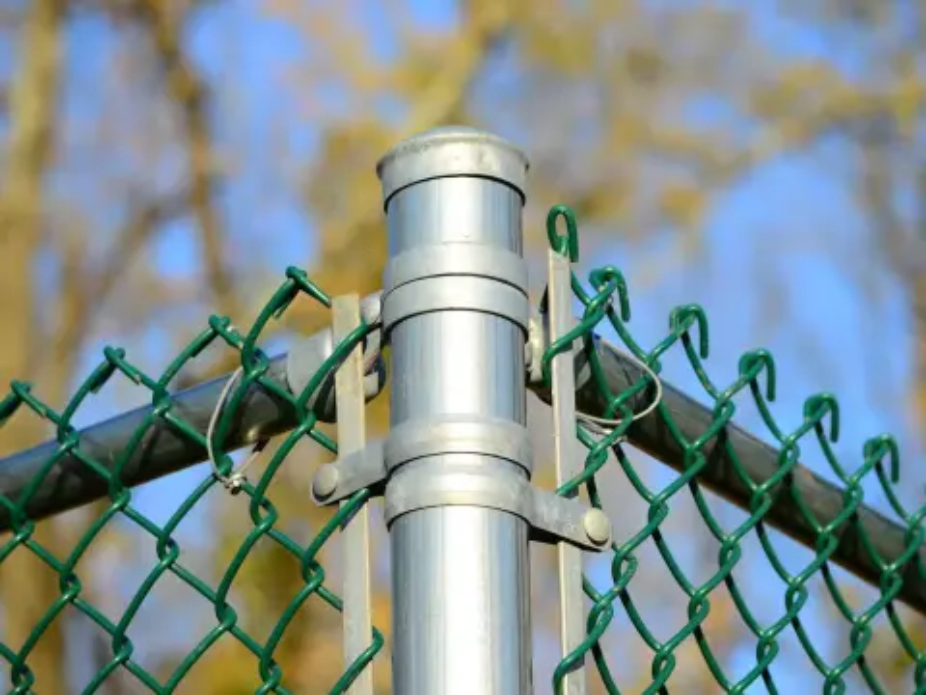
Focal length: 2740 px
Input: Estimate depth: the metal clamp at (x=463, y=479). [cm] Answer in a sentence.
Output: From where the picture was taken, the metal clamp at (x=463, y=479) is about 116.5 cm away.
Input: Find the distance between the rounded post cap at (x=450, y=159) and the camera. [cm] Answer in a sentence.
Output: In camera coordinates, the rounded post cap at (x=450, y=159) has a depth of 122.6 cm.
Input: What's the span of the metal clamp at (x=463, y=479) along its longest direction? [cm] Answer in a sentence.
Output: Along its longest axis, the metal clamp at (x=463, y=479) measures 12.5 cm.
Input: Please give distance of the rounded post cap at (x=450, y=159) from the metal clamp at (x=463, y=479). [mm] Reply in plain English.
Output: Straight-line distance, the rounded post cap at (x=450, y=159) to the metal clamp at (x=463, y=479): 153 mm.
